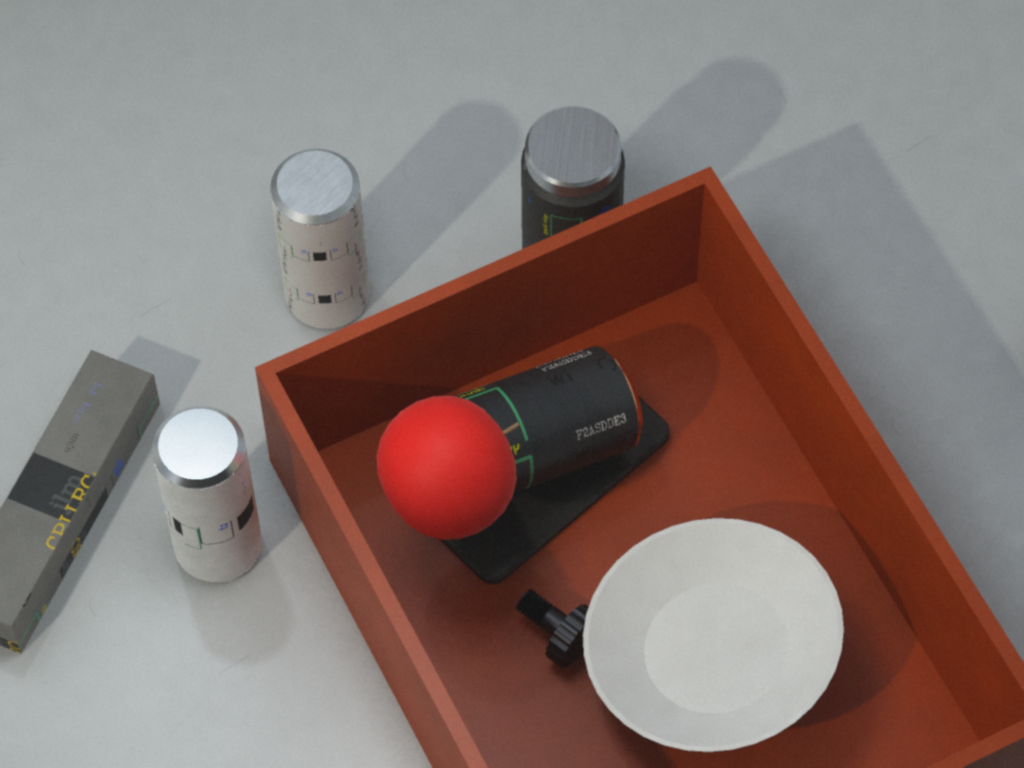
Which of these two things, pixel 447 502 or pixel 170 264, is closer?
pixel 447 502

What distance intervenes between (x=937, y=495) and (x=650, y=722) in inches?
9.76

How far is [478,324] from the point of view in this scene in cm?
199.6

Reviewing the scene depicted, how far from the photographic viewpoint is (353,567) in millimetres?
1897

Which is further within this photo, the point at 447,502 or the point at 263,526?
the point at 263,526

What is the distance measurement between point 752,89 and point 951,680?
0.435 m

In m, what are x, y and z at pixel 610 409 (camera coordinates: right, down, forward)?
(0.058, 0.015, 1.966)

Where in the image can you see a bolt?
(556, 627)

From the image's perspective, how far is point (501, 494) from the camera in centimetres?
187.1

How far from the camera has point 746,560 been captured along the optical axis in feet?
6.409

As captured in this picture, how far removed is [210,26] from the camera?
218.6 cm

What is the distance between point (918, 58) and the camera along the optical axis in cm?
216.9

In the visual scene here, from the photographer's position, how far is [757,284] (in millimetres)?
1971

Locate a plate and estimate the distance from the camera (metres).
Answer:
(713, 634), 1.940 metres

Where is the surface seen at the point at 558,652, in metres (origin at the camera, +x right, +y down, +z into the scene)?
(0.027, 0.156, 1.939)

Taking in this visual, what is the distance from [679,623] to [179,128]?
480 millimetres

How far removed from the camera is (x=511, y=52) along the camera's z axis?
2.174 m

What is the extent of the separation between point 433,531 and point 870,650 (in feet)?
0.927
